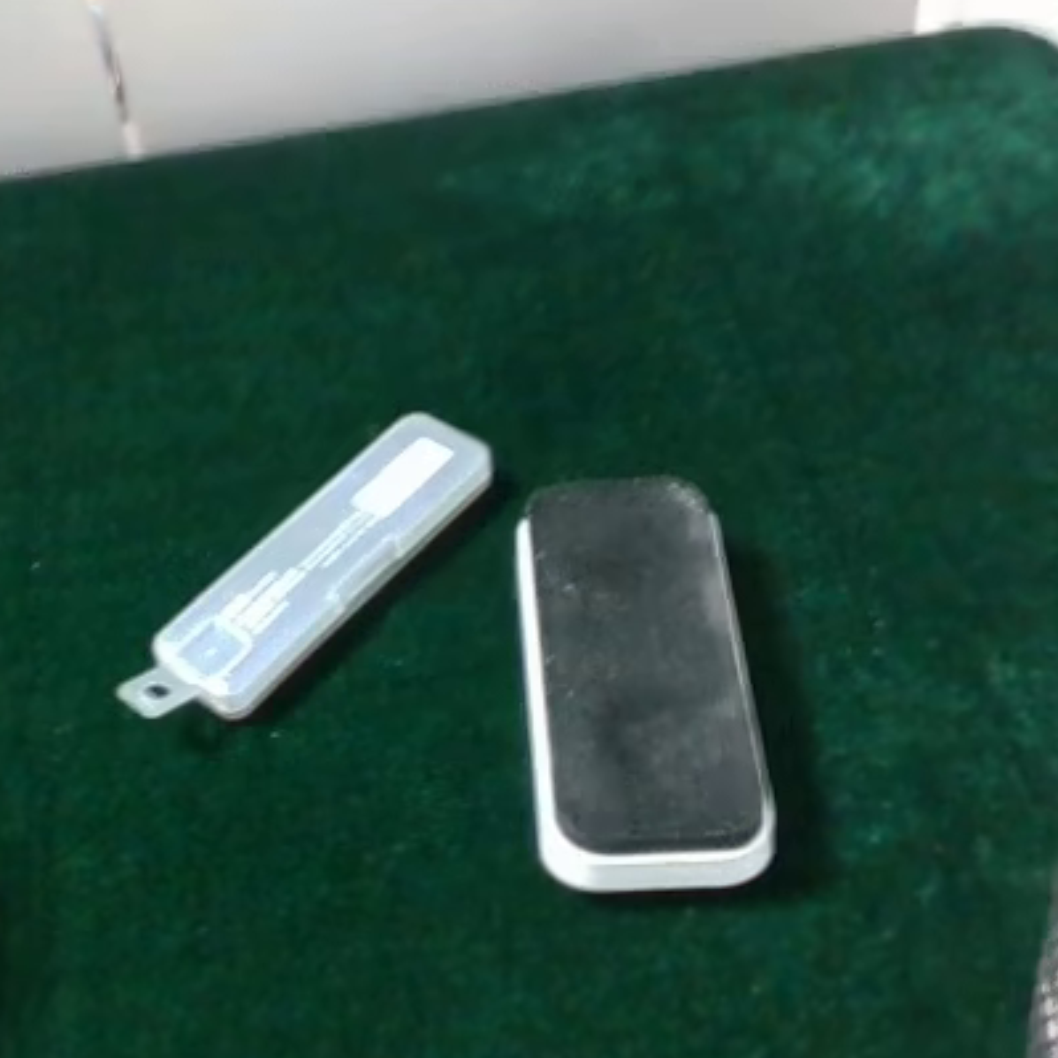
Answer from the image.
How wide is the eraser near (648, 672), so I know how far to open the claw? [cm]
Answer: 6.1 cm
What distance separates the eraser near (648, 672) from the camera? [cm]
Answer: 44.4 cm
